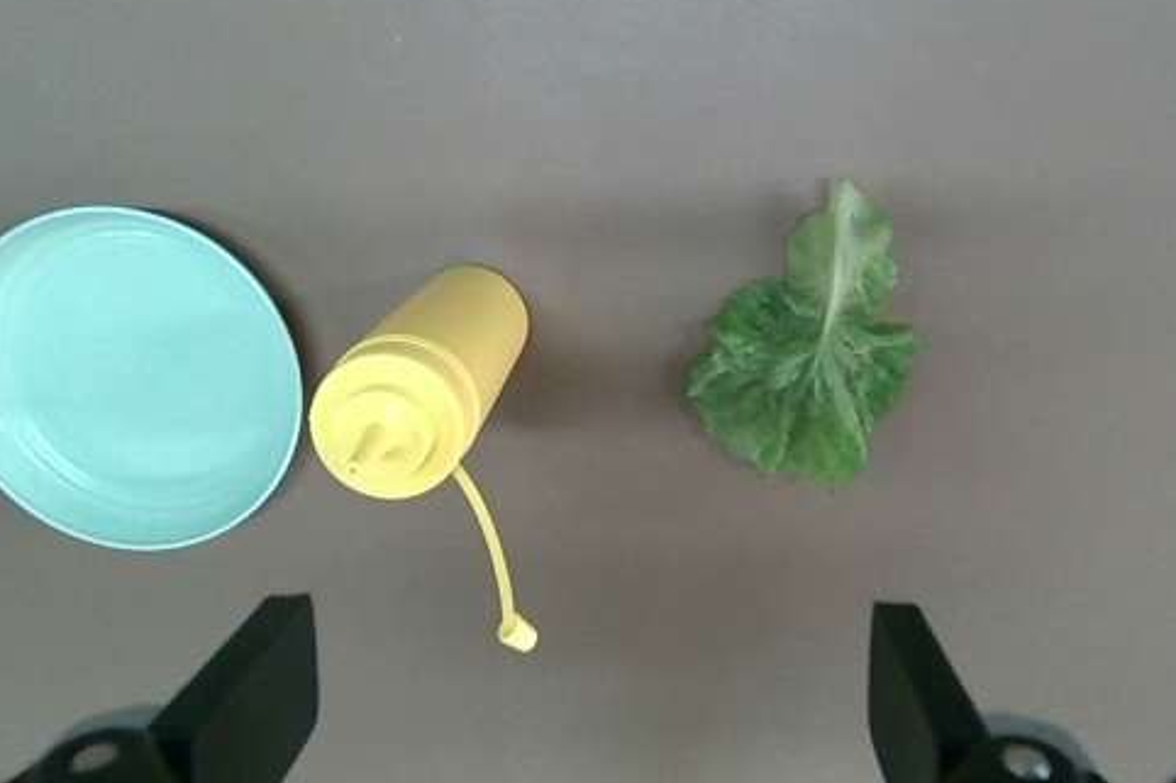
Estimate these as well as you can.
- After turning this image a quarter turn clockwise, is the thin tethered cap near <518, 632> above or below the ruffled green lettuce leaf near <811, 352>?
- Above.
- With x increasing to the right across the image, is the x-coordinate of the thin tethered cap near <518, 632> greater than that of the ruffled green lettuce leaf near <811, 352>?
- No.
